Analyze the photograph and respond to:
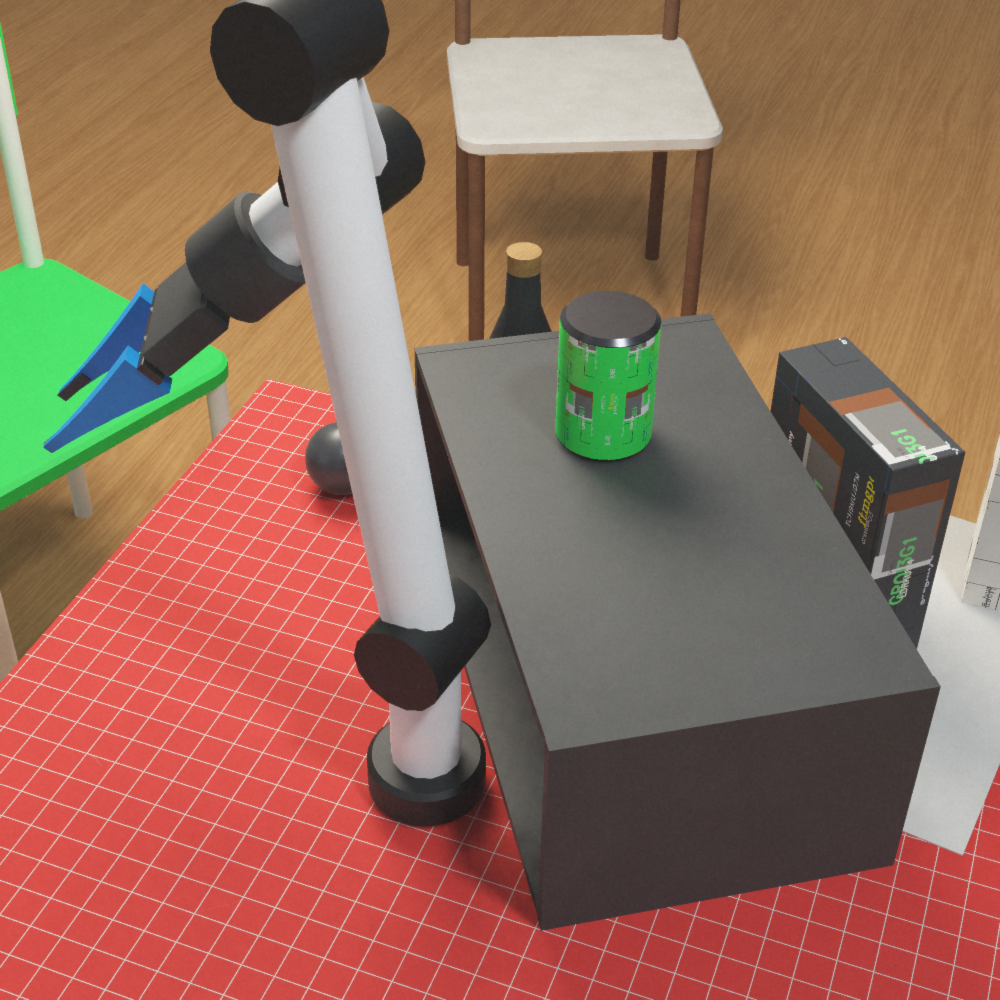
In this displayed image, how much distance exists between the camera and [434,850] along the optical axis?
1.132m

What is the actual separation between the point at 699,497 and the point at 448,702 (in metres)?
0.240

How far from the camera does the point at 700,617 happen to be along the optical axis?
1061 millimetres

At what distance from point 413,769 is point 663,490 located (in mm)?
274

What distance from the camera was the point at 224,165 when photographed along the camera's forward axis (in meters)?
3.470

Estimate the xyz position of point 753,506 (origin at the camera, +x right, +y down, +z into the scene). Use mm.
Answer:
(185, 5, 1154)

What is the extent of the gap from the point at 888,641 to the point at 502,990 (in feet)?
1.129

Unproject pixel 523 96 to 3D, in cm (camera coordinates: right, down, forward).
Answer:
(4.0, -68.8, 269.0)

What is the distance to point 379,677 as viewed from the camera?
3.525ft

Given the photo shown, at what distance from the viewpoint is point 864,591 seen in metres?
1.083

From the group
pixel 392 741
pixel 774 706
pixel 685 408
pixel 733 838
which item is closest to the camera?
pixel 774 706

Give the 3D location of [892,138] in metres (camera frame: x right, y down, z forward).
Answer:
(0.897, -0.826, 3.609)

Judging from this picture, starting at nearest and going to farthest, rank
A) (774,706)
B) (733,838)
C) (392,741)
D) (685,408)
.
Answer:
(774,706) → (733,838) → (392,741) → (685,408)

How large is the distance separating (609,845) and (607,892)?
50 millimetres

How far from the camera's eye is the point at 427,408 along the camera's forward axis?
134.1 centimetres

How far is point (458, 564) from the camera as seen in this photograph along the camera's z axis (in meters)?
1.360

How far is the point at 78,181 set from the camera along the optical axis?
3.404 m

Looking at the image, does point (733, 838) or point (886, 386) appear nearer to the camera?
point (733, 838)

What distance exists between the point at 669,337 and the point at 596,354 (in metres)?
0.214

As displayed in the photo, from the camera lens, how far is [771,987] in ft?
3.436

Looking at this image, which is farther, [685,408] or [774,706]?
[685,408]

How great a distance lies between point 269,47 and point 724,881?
632 mm

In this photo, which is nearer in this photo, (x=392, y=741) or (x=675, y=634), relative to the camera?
(x=675, y=634)
